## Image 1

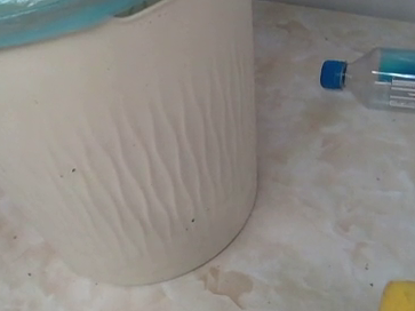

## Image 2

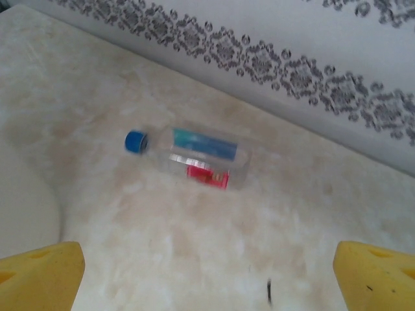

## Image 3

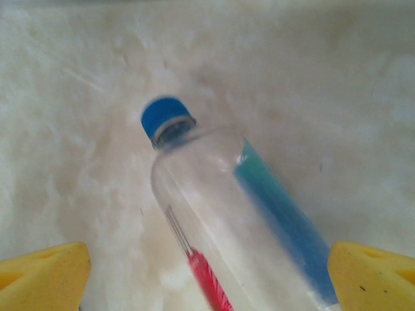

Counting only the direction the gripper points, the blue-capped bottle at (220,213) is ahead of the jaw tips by 66 mm.
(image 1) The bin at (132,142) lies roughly 176 mm from the fingertips.
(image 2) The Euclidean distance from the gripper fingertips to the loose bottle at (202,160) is 229 mm.
